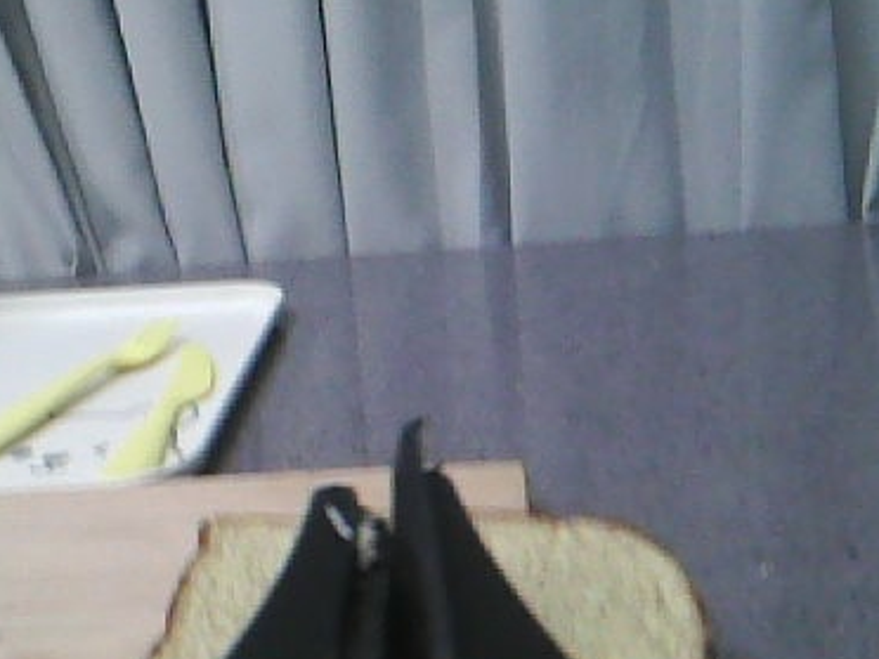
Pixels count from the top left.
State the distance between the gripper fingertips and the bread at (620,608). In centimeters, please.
~19.7 cm
